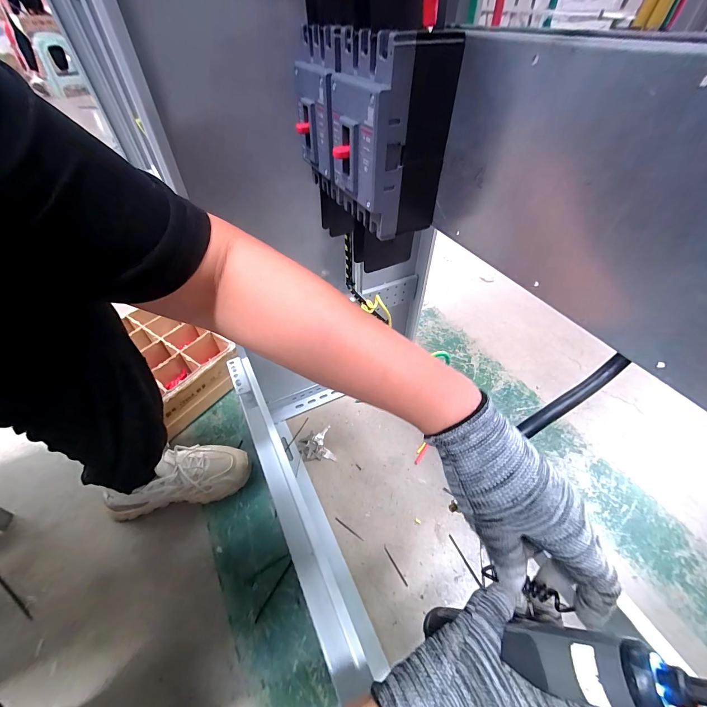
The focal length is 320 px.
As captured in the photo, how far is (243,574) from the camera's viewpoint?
51.3 cm

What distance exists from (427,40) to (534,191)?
0.378ft

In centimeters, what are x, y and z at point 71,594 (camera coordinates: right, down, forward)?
(-43.8, 37.4, 49.5)

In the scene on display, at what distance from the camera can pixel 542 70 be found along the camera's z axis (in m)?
0.179

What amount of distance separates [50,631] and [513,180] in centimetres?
80.6

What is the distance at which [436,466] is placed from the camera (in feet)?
2.048

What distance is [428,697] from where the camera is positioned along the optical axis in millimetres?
196

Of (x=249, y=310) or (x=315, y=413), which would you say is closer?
(x=249, y=310)

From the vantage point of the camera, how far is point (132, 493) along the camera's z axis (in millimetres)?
507

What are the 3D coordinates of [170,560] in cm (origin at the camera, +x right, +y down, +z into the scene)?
(-30.0, 34.1, 52.4)

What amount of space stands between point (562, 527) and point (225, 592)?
0.523m

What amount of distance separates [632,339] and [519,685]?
22.4 cm

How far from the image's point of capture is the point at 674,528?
1.853 ft

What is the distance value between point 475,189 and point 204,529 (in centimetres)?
64.3

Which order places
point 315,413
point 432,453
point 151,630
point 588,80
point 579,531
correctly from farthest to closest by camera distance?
point 315,413 → point 432,453 → point 151,630 → point 579,531 → point 588,80

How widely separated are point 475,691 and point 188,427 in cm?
66.4

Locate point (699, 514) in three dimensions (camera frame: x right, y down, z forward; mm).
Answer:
(657, 307, 605)

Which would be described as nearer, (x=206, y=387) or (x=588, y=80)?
(x=588, y=80)

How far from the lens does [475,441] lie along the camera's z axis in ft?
0.642

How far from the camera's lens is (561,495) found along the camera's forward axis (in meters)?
0.194

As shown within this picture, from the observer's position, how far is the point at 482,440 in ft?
0.642

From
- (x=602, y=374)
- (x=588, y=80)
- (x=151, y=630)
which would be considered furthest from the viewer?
(x=151, y=630)

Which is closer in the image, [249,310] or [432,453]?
[249,310]
